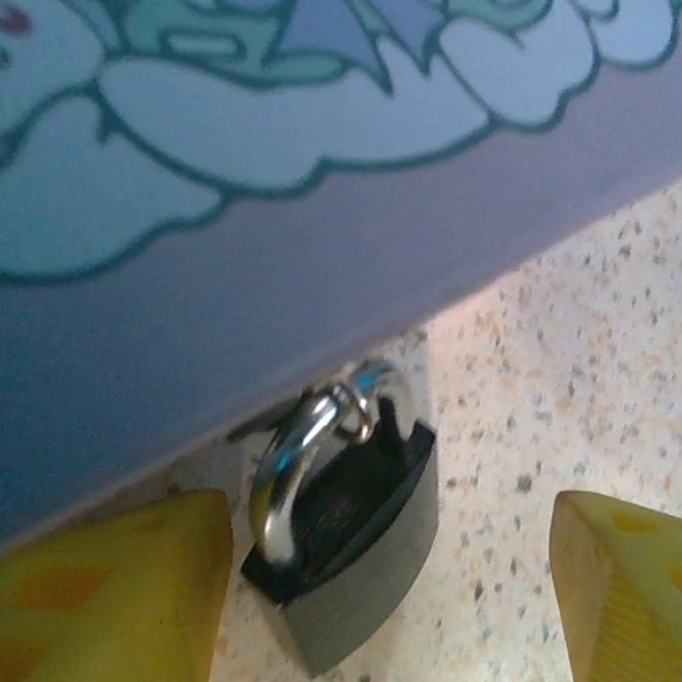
- camera-to-small dark-bodied padlock at 342,538 distance: 8 cm
